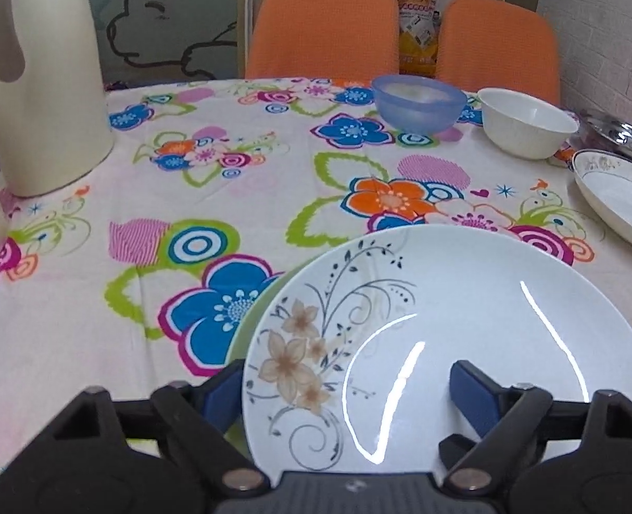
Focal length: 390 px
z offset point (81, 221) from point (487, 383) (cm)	15.1
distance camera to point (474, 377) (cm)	12.0
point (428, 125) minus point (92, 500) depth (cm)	30.2
